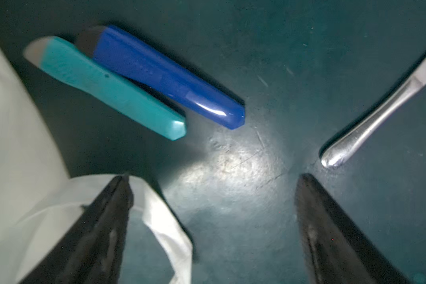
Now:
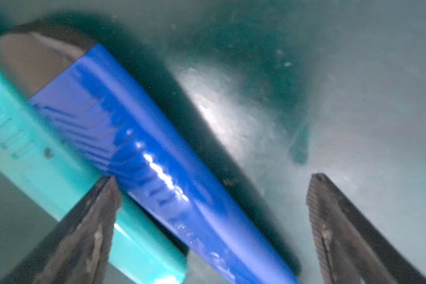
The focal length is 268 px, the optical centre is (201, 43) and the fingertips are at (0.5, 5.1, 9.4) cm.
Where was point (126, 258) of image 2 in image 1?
[144, 117]
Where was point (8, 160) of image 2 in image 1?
[93, 85]
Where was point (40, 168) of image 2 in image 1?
[105, 83]
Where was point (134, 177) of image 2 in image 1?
[136, 70]
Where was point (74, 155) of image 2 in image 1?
[117, 75]
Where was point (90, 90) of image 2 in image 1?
[110, 40]
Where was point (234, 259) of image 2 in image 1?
[189, 102]
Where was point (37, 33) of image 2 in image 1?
[87, 28]
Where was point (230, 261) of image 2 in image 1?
[189, 103]
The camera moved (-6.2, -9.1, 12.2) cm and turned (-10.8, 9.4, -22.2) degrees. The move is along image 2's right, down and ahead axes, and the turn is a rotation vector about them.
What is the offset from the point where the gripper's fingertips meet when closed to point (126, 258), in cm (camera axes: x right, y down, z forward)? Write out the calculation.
Match in image 1: (144, 117)
Lens distortion: small
Corrected for the turn = (144, 117) rotated by (10.8, -9.4, 22.2) degrees = (84, 32)
Disparity in y = 32 − 258 = -226 px
Pixels from centre = 32 − 43 = -11 px
Depth = (focal length × move down − pixels from centre × move ahead) ÷ disparity = (268 × (-9.1) − (-11) × 12.2) ÷ (-226) = (-2438.8 − (-134.2)) ÷ (-226) = -2304.6 ÷ (-226) = 10.2 cm
Right of the camera ≈ -2.9 cm
Down from the camera ≈ 7.7 cm
From the fingertips = (right, down, depth) − fingertips = (-2.9, 7.7, 10.2) − (0.5, 5.1, 9.4) = (-3.4, 2.6, 0.8) cm
Between the fingers? no
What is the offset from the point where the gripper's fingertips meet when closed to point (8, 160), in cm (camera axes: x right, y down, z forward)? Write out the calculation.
Match in image 1: (93, 85)
Lens distortion: small
Corrected for the turn = (93, 85) rotated by (10.8, -9.4, 22.2) degrees = (39, -20)
Disparity in y = -20 − 160 = -180 px
Pixels from centre = -20 − 43 = -63 px
Depth = (focal length × move down − pixels from centre × move ahead) ÷ disparity = (268 × (-9.1) − (-63) × 12.2) ÷ (-180) = (-2438.8 − (-768.6)) ÷ (-180) = -1670.2 ÷ (-180) = 9.3 cm
Right of the camera ≈ -6.7 cm
Down from the camera ≈ 3.8 cm
From the fingertips = (right, down, depth) − fingertips = (-6.7, 3.8, 9.3) − (0.5, 5.1, 9.4) = (-7.2, -1.3, -0.1) cm
Between the fingers? no
